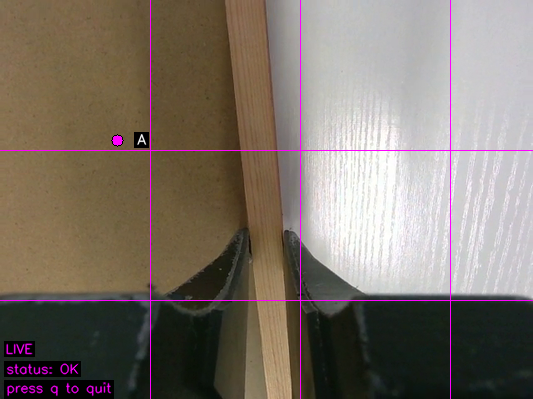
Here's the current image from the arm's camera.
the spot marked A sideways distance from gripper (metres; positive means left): +0.069
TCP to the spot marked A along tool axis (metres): 0.035
